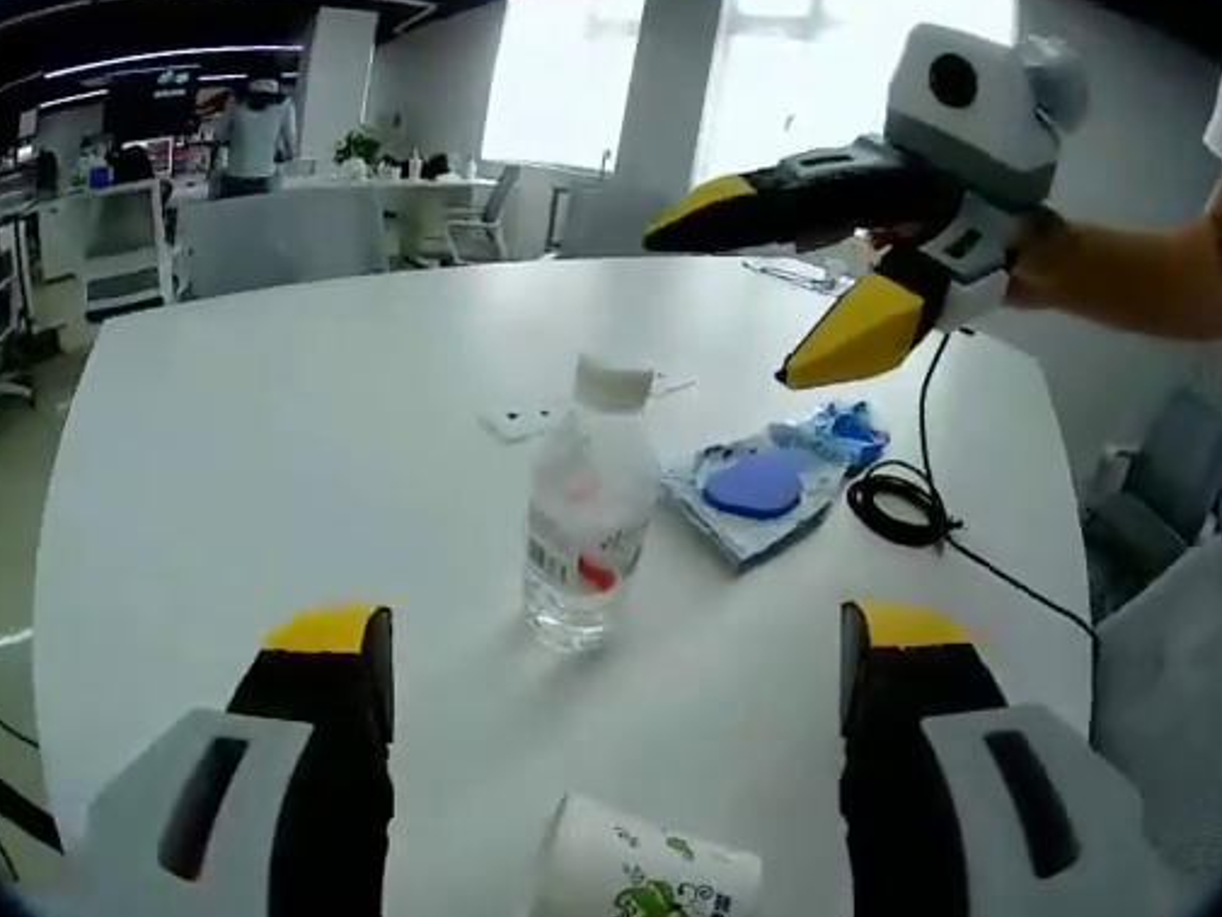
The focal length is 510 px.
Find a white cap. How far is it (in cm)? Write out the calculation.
Position in the image: (606, 390)
Edges: (576, 379), (647, 395)
Apparent size = sqrt((647 - 576)^2 + (395 - 379)^2) = 73 px
True size ≈ 3.0 cm
Depth = focal length * true size / apparent size = 510 * 3.0 / 73 = 21.0 cm
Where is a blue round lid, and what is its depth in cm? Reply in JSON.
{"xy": [756, 487], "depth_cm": 43.7}
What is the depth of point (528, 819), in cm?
16.9
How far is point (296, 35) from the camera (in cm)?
406.1
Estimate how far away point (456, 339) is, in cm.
66.5
